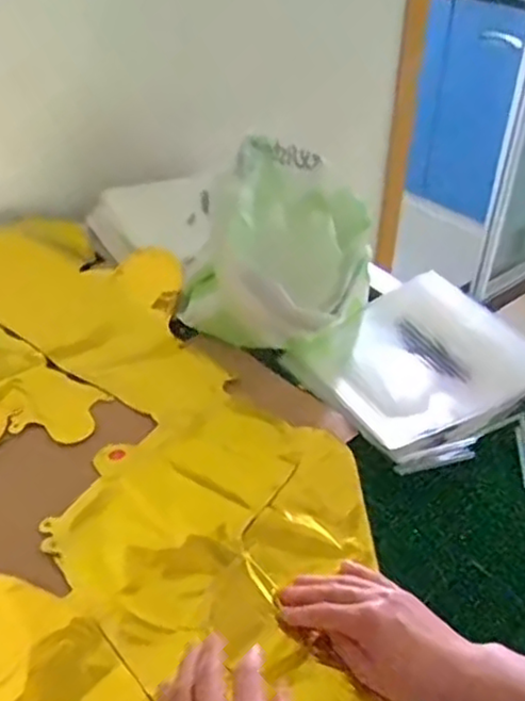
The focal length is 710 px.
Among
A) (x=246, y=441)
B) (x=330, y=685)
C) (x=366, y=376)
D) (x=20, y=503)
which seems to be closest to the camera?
(x=330, y=685)

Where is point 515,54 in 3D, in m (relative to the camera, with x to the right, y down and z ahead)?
(0.760, -0.879, 2.167)

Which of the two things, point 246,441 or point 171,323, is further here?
point 171,323

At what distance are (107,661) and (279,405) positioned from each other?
0.304m

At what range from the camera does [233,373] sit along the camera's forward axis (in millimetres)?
754

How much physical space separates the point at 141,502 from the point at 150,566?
2.60 inches

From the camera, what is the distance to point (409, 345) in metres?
0.789

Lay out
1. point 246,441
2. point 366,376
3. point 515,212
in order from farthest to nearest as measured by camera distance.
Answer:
point 515,212 → point 366,376 → point 246,441

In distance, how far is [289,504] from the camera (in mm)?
615

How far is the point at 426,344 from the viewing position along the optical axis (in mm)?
792

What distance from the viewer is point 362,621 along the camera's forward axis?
18.95 inches

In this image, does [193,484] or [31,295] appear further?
[31,295]

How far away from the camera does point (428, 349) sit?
78.5 centimetres

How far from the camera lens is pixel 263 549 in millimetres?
575

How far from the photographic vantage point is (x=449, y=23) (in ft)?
7.376

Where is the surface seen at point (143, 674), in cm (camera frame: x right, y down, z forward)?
(-8.6, 23.3, 49.4)

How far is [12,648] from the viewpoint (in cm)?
50.1

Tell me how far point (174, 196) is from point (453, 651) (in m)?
0.713

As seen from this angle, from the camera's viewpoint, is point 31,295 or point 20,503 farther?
point 31,295

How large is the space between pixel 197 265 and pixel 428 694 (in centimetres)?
53.8

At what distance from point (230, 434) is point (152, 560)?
0.176 meters

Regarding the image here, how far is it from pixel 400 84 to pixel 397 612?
137.6 centimetres

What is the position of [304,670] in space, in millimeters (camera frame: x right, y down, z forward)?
(30, 232, 495)
